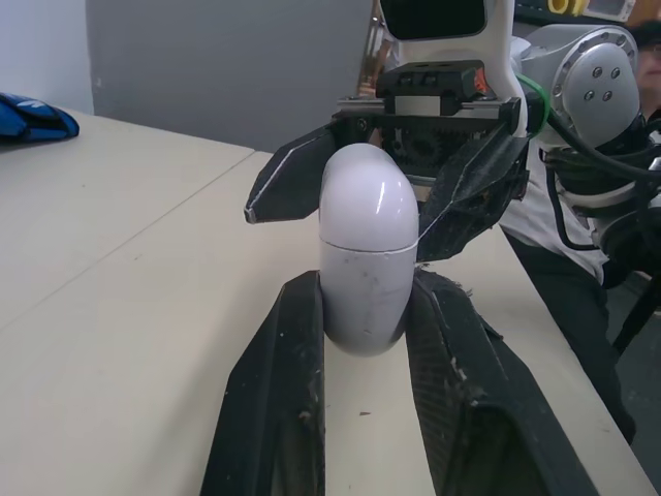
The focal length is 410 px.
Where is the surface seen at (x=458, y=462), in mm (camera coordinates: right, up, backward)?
(19, -33, -63)

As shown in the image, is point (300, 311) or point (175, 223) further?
point (175, 223)

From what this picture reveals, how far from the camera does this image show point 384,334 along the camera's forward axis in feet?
0.272

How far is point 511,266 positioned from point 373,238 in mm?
423

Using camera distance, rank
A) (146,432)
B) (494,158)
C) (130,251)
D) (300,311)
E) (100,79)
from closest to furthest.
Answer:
(300,311) < (494,158) < (146,432) < (130,251) < (100,79)

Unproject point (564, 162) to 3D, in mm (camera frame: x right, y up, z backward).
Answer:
(148, 55, -259)

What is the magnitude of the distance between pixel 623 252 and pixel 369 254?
0.924ft

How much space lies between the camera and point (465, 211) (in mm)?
108

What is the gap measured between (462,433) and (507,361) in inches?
0.53

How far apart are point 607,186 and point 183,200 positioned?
0.389m

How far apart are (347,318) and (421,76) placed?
0.113 meters

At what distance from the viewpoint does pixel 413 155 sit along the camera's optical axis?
6.46 inches

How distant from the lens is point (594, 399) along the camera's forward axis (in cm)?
27.5

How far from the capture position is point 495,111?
0.144m

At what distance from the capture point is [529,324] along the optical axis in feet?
1.116

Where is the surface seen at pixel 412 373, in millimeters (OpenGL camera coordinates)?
(15, -24, -79)

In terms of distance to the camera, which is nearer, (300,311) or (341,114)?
(300,311)

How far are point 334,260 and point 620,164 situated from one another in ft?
0.658

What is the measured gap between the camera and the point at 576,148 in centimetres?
20.3

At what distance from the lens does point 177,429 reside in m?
0.202

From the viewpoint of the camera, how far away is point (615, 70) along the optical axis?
0.214 m

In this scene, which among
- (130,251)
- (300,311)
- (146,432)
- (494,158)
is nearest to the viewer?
(300,311)

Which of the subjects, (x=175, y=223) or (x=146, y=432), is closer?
(x=146, y=432)
